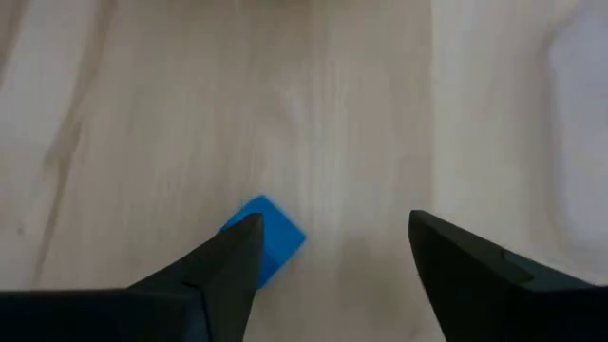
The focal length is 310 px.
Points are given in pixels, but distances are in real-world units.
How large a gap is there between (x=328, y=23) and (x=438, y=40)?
0.07 m

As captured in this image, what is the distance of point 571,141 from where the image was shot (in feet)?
0.58

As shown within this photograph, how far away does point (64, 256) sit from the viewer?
5.84 inches

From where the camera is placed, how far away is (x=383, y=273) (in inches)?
6.08

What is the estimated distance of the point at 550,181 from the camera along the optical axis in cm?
17.0

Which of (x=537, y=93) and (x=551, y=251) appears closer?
(x=551, y=251)

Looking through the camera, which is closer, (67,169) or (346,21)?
(67,169)

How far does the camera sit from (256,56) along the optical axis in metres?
0.18

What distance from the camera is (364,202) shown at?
163 mm

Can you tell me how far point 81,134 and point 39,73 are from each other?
4.5cm

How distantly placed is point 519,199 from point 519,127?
0.139 feet

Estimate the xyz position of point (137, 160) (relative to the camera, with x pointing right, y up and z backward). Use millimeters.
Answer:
(-90, 7, -162)

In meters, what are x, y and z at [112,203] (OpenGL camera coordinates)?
(-0.099, -0.015, -0.156)

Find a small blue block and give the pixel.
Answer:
[269, 237]

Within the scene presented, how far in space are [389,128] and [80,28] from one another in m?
0.19

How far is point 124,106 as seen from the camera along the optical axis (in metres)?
0.17

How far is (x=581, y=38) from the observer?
0.637ft
